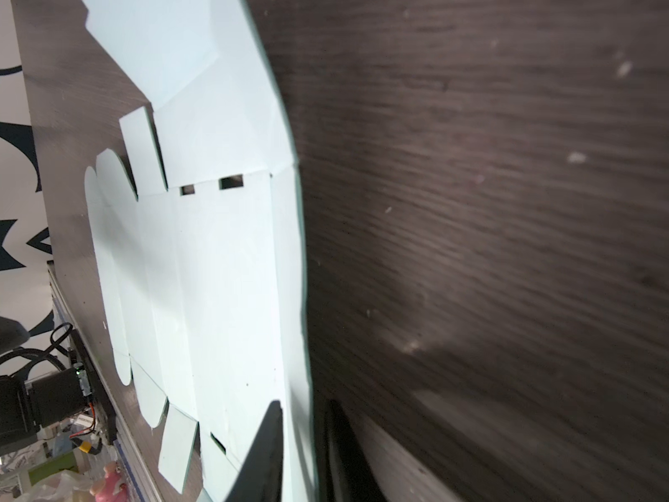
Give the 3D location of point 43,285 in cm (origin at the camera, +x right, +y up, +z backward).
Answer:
(-64.4, -7.0, -55.3)

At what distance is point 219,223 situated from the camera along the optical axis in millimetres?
109

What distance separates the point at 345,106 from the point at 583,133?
2.15 inches

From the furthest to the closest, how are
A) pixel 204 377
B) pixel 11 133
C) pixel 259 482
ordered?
pixel 11 133 > pixel 204 377 > pixel 259 482

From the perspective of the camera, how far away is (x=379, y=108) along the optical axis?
79 mm

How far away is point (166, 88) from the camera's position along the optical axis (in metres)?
0.114

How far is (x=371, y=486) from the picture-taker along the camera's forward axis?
6.0 cm

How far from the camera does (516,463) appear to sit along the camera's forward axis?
0.247 feet

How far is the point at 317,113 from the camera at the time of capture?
9.0 cm

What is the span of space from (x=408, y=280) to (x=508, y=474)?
52mm

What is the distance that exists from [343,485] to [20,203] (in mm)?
752

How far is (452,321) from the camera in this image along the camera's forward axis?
0.258 ft

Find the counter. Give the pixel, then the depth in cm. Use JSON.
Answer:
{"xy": [529, 218], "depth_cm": 6.6}

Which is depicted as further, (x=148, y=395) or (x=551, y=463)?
(x=148, y=395)

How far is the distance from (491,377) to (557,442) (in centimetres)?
1.7

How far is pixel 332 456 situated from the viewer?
0.074 metres

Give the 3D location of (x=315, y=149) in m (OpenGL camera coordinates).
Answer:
(-0.007, 0.031, -0.092)

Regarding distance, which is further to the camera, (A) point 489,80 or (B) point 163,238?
(B) point 163,238
